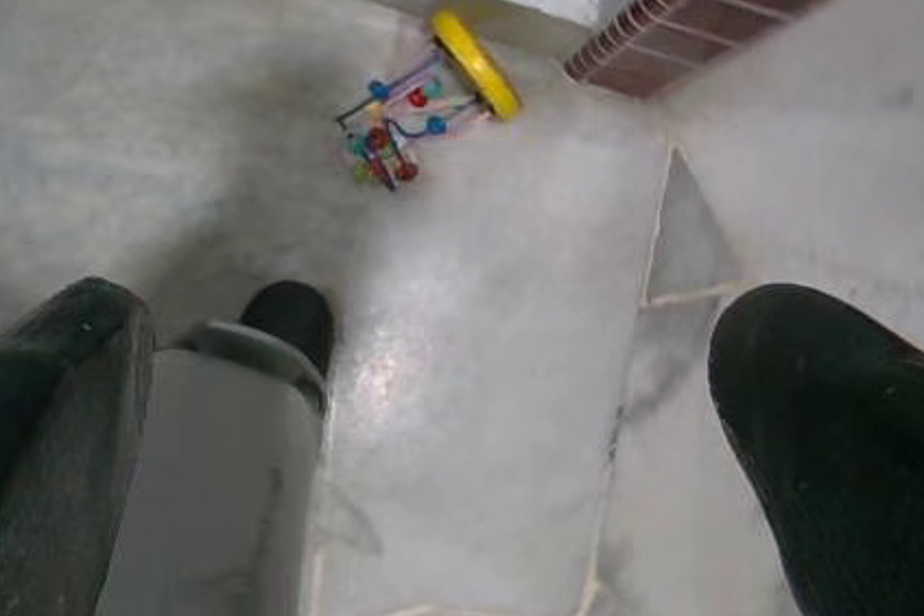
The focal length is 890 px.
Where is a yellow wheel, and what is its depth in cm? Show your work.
Pixel: (457, 40)
Endpoints: (436, 12), (515, 115)
Size in the image = √((515 − 436)² + (115 − 12)²) = 130 px
Real size ≈ 8.4 cm
Depth = focal length × real size / size in the image = 890 × 8.4 / 130 = 57.5 cm
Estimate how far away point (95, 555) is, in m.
0.09
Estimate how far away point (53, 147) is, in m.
0.63
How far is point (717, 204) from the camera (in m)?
0.66
